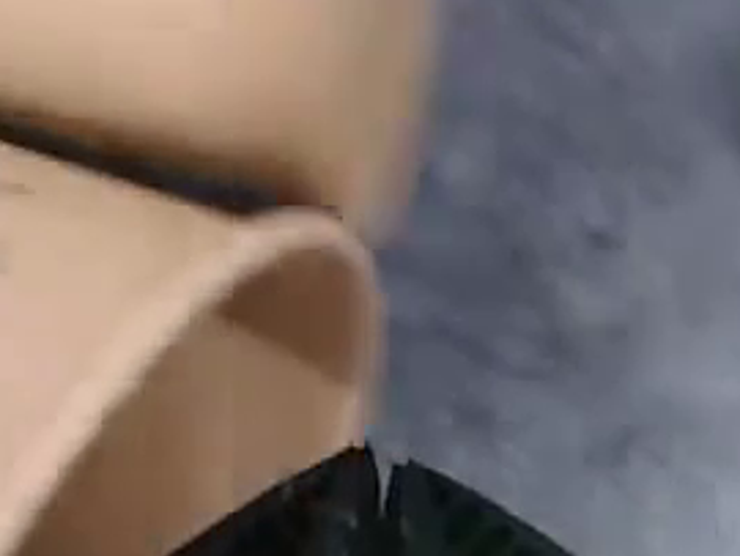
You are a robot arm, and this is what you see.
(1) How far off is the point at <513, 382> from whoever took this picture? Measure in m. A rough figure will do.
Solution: 0.16 meters
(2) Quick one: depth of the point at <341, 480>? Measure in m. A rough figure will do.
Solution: 0.12 meters
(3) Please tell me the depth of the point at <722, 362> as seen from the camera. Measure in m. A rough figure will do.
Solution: 0.16 meters
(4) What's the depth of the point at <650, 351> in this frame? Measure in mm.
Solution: 164 millimeters
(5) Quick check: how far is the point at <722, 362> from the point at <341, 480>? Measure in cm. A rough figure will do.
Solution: 7 centimeters
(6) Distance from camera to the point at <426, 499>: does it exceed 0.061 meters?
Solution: yes
